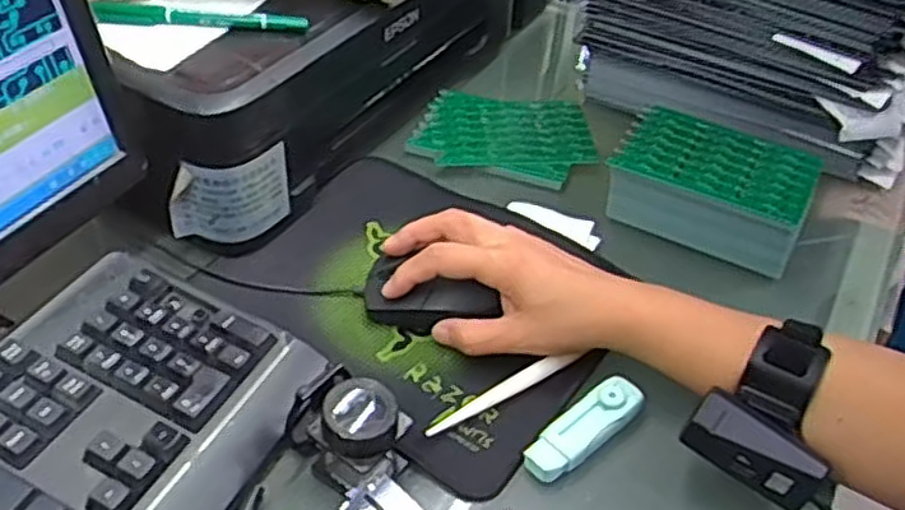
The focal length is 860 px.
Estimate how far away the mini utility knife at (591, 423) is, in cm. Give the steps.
Edge pixels: (530, 474), (635, 385)
Physical size parallel to the image plane ≈ 7.7 cm
Size in the image = √((635 − 530)² + (474 − 385)²) = 138 px
Distance from the camera = focal length × physical size ÷ size in the image = 860 × 7.7 ÷ 138 = 48.0 cm
